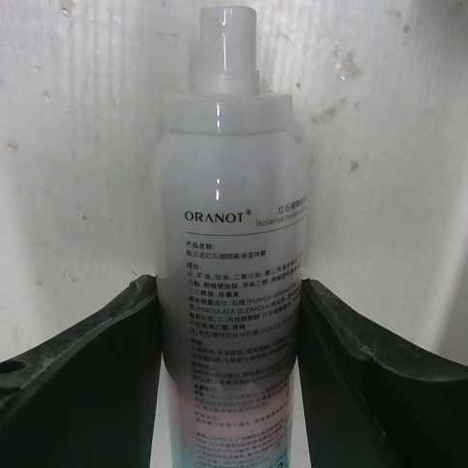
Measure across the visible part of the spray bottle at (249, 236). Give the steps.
True size ≈ 3.9 cm
Opposite edges: (155, 236), (304, 236)
Size in the image = 304 - 155 = 149 px
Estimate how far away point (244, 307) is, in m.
0.11
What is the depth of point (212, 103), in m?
0.10
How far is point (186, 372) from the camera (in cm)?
11.7
